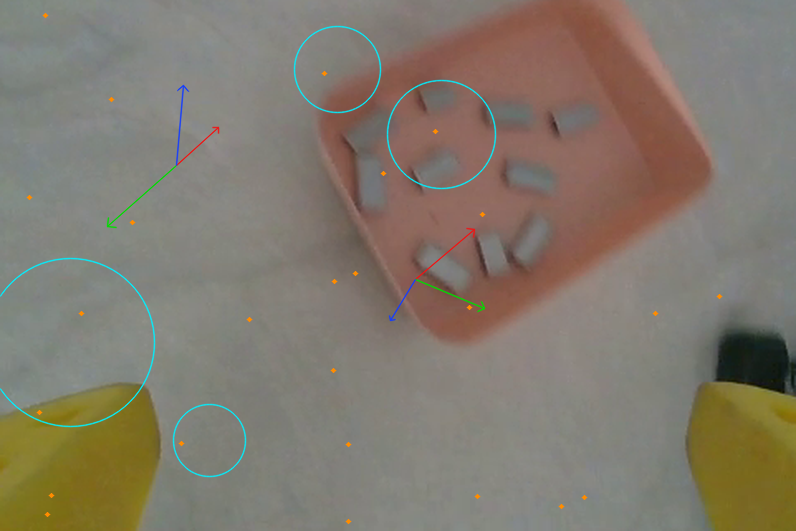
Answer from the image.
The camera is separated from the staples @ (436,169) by 0.334 metres.
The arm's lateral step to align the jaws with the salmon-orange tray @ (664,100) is 0.131 metres to the right.
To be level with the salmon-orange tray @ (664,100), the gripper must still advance 0.259 metres.
